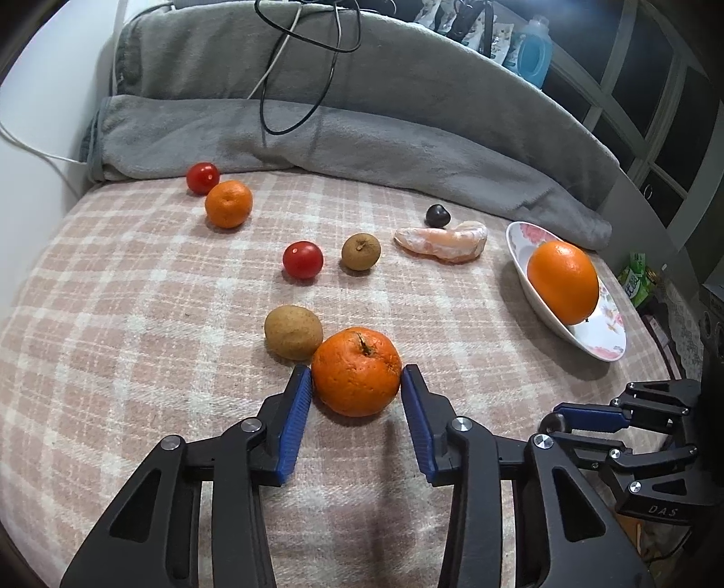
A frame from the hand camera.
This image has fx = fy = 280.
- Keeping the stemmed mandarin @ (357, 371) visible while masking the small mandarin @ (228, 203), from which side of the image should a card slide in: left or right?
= left
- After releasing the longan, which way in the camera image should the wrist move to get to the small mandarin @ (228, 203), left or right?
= left
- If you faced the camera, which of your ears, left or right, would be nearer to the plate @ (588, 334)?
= left
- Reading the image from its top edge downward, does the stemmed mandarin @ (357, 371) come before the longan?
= no
